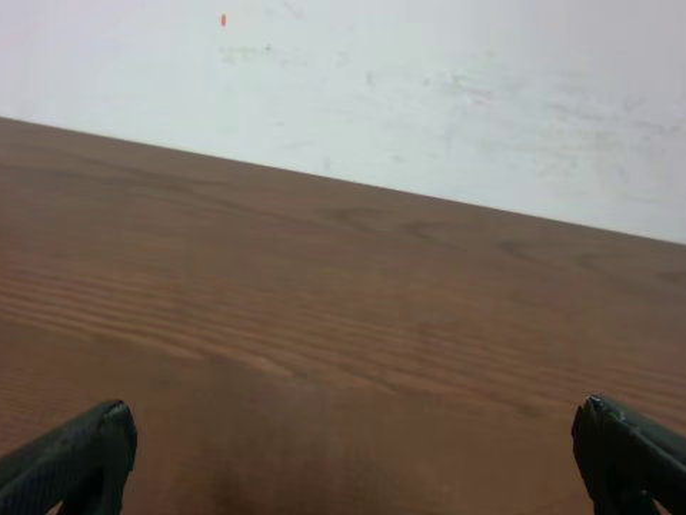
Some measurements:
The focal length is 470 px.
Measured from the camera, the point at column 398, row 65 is five hundred thirteen millimetres away.
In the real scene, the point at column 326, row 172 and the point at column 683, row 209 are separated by four hundred fifty-seven millimetres, point to point.
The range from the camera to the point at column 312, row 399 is three hundred eight millimetres.
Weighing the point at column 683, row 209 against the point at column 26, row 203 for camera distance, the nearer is the point at column 26, row 203.
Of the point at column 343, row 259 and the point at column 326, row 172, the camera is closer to the point at column 343, row 259.
